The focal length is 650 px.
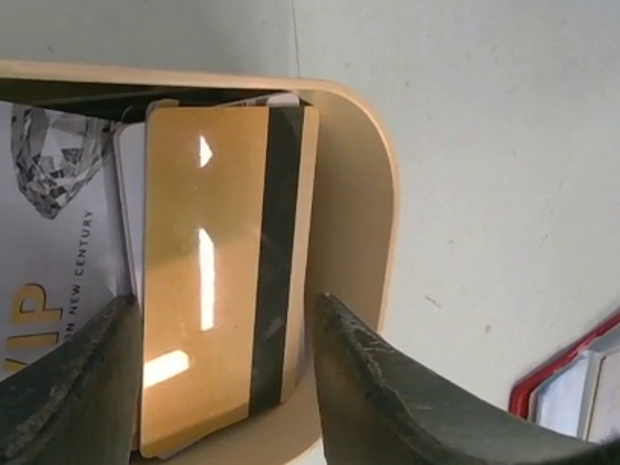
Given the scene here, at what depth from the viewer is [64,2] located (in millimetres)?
145

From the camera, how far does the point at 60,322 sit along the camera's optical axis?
13.2 centimetres

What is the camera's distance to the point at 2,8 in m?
0.135

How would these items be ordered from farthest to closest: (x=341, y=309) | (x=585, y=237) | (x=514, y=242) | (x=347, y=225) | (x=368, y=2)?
(x=585, y=237) → (x=514, y=242) → (x=368, y=2) → (x=347, y=225) → (x=341, y=309)

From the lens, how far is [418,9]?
0.238 m

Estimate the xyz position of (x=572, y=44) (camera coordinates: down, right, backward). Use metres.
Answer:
(-0.089, 0.123, -0.325)

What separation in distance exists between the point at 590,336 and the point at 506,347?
0.104 meters

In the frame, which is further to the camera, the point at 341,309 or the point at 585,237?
the point at 585,237

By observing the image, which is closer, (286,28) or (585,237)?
(286,28)

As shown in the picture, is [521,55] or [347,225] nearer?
[347,225]

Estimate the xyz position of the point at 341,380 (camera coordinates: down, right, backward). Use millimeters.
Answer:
(23, 5, -105)

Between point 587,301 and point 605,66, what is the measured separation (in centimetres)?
14.4

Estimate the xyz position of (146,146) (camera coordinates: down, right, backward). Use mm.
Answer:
(-18, -35, -135)

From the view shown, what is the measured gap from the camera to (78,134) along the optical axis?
0.401 ft

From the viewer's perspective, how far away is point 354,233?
0.188 m

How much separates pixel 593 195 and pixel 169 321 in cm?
30.4

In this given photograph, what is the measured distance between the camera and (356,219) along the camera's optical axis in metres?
0.187

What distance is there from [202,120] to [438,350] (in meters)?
0.198

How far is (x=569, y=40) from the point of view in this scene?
0.322m

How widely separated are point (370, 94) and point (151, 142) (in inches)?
4.40

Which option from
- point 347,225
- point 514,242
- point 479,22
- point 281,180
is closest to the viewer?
point 281,180

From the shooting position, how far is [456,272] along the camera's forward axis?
0.985ft

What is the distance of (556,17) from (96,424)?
28.9cm
